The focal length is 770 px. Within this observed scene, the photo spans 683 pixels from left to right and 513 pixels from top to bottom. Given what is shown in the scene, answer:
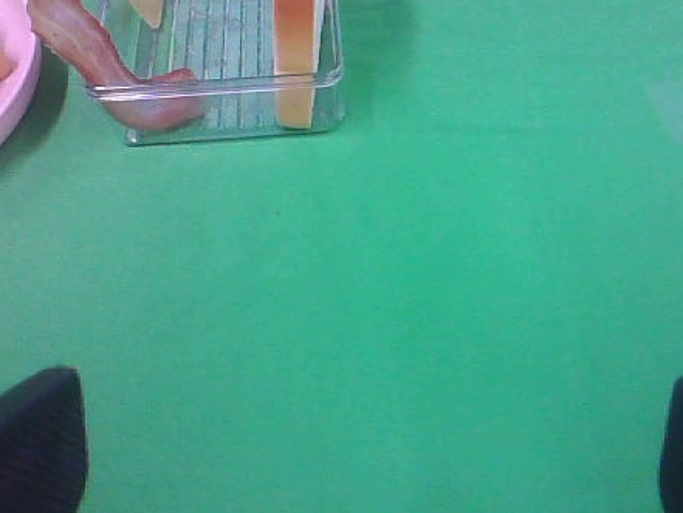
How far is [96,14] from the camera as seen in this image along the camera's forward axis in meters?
0.47

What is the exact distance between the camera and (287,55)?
385 millimetres

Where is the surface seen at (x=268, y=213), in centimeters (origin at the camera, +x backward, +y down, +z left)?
(-40.5, -2.3, 3.8)

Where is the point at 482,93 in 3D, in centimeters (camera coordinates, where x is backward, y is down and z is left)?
(-44.1, -9.4, -8.1)

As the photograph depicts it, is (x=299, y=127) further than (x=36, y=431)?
Yes

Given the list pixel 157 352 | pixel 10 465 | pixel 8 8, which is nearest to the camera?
pixel 10 465

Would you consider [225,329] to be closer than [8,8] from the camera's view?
Yes

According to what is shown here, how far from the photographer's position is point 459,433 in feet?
1.12

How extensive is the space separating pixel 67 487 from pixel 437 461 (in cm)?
24.0

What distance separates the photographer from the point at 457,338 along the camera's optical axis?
0.36 meters

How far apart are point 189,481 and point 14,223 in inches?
6.62

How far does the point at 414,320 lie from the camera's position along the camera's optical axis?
1.214 ft

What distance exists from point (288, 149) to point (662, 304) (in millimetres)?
209

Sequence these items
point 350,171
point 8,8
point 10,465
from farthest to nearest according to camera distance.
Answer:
1. point 8,8
2. point 350,171
3. point 10,465

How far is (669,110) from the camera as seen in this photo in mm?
429

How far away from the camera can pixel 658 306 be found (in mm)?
367

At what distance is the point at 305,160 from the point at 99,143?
0.376 feet

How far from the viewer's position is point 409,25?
47.3cm

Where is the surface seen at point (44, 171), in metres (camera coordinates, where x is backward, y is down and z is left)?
(-0.426, -0.046, 0.159)

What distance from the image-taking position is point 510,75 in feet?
1.47

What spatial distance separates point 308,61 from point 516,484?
0.728 feet

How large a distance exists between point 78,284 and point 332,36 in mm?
189

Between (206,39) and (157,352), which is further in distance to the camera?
(206,39)
